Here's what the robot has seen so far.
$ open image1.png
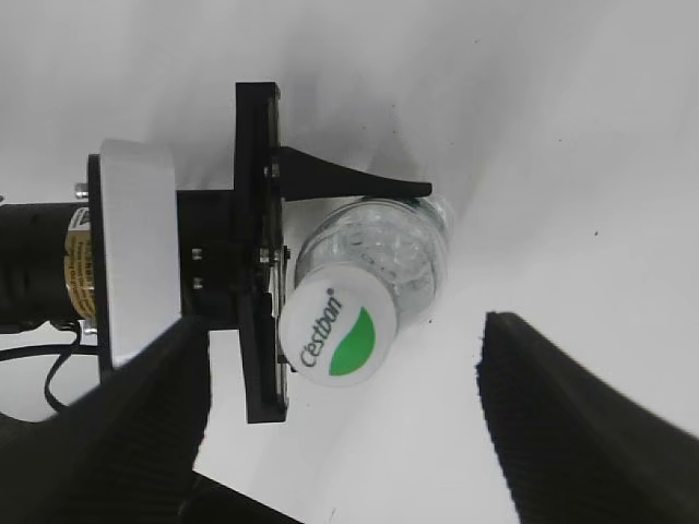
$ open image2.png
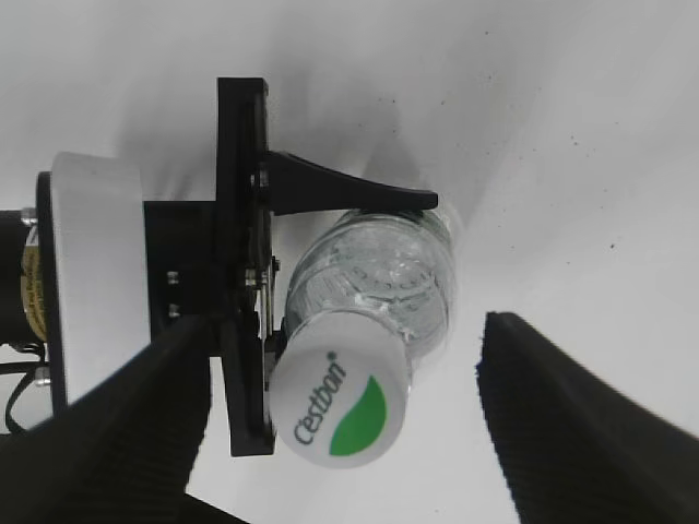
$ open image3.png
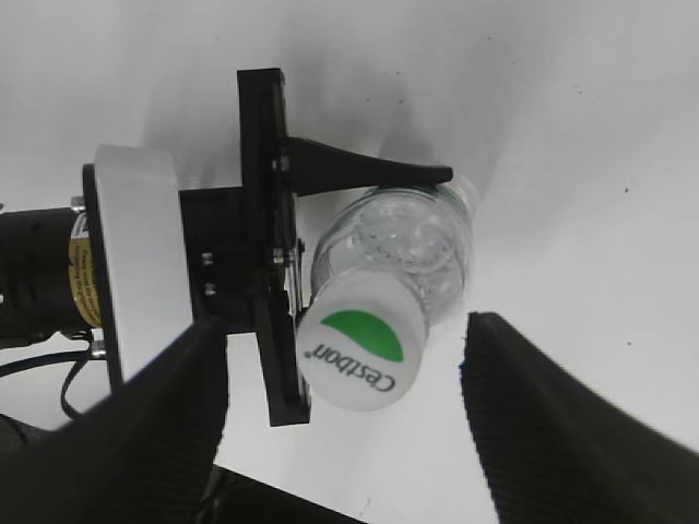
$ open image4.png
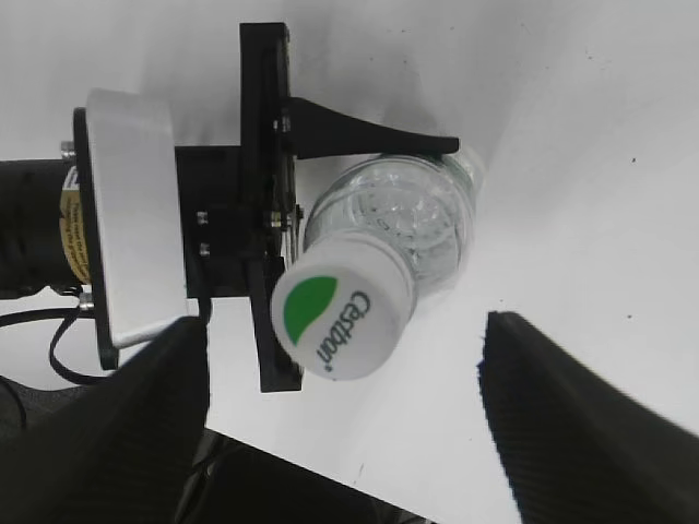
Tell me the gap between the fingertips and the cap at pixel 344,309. 10 millimetres
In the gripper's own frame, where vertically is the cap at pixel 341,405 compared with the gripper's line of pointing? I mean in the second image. 8 millimetres down
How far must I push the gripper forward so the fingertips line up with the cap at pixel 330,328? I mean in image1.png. 21 millimetres
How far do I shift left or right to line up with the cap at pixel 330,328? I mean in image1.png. 4 millimetres left
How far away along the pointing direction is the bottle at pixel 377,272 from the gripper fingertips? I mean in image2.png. 52 millimetres
